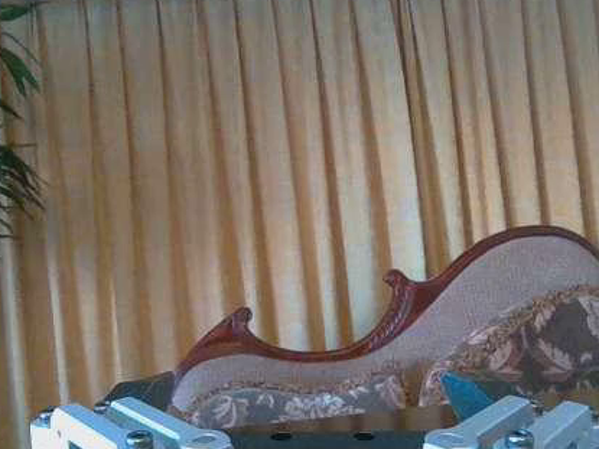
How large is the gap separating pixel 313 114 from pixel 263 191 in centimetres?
42.2

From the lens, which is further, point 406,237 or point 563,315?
point 406,237

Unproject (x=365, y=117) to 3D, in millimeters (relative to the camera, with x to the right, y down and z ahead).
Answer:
(303, -489, 2651)

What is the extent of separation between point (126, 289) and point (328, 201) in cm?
100.1

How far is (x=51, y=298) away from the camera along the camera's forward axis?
2.507 m

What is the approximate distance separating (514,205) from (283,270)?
1127 mm

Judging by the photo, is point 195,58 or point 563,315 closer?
point 563,315

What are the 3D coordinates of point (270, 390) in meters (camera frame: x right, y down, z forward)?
(-0.093, 0.529, 1.783)

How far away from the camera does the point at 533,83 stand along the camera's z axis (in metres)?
2.746

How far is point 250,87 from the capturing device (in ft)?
8.631

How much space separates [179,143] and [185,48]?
0.442m

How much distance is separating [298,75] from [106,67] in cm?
88.0

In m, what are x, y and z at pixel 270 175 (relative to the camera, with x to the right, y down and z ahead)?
(-0.134, -0.222, 2.605)

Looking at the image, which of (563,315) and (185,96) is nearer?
(563,315)

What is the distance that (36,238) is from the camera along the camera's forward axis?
2.529 m

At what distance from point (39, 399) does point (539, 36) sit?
2839 millimetres

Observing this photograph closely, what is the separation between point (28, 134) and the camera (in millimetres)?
2557

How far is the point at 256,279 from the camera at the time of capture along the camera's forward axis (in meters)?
2.570

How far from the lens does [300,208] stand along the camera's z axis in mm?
2601

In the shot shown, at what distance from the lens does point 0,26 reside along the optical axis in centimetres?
255.5

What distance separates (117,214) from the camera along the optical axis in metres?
2.557
